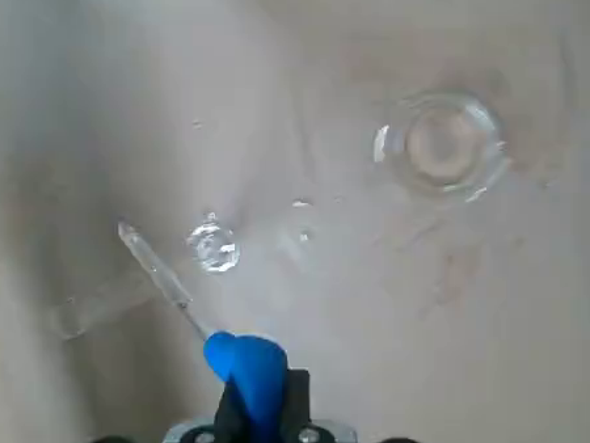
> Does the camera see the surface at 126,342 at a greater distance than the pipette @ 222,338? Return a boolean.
true
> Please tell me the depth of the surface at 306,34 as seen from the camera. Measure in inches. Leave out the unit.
20.4
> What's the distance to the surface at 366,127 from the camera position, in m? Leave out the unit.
0.517
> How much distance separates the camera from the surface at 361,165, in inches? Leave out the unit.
20.7
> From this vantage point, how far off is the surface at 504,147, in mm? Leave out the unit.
480
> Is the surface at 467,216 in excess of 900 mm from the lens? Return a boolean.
false
